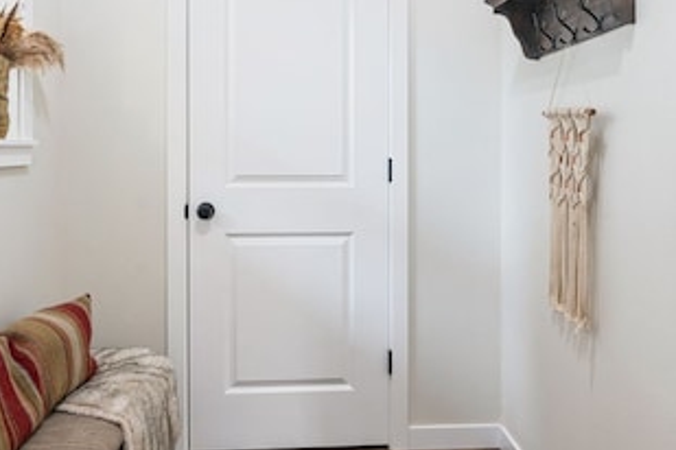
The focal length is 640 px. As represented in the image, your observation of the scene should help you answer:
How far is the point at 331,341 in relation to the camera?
8.59 ft

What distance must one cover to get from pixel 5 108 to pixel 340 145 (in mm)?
1180

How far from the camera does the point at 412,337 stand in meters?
2.65

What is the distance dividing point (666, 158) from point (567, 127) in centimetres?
44

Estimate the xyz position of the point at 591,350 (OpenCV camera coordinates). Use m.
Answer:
(0.71, 0.34, 1.84)

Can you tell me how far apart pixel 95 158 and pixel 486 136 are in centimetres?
155

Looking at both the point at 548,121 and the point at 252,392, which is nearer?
the point at 548,121

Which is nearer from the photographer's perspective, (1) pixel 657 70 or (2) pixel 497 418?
(1) pixel 657 70

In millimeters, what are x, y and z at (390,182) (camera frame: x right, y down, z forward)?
(211, -179, 2545)

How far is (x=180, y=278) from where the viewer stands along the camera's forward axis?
254cm

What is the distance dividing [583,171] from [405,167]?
901mm

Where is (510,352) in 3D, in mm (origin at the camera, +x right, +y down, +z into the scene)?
(673, 482, 2559)

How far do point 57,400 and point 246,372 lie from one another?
0.86m

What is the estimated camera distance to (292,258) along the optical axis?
8.43 feet

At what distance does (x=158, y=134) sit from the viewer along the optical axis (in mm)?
2491

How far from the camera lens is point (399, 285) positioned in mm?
2596

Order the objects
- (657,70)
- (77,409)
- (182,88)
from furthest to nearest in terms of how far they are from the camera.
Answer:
(182,88), (77,409), (657,70)

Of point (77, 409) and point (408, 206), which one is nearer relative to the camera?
point (77, 409)

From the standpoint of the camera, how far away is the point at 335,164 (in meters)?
2.53

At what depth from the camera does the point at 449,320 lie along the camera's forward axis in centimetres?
265

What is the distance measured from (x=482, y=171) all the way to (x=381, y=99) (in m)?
0.51

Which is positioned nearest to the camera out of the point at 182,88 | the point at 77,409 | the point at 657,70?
the point at 657,70

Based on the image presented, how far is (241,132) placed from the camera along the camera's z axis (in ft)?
8.19
